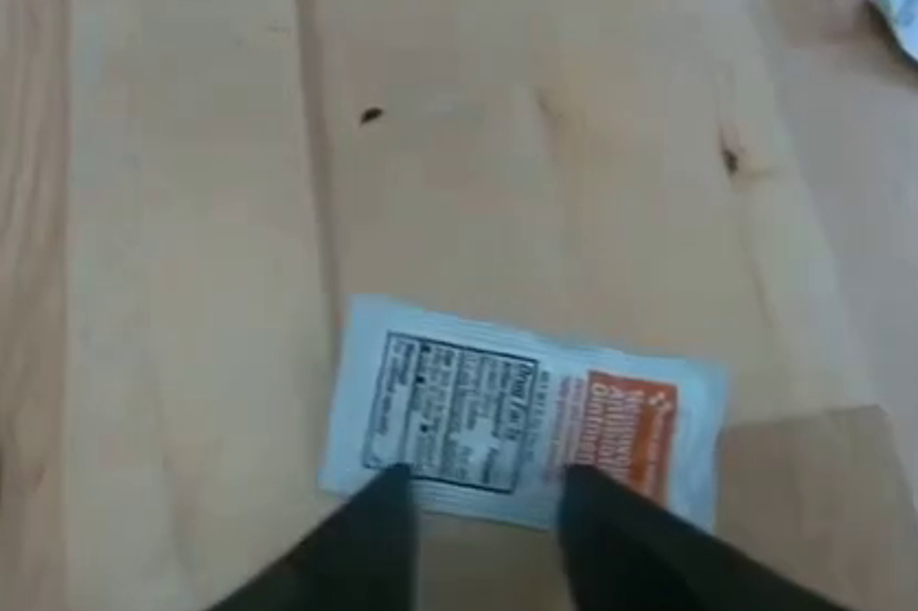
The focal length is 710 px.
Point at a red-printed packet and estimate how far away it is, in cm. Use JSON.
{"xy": [489, 404], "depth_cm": 10.5}
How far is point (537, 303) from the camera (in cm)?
10.9
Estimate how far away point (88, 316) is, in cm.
10.5
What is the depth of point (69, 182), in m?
0.112
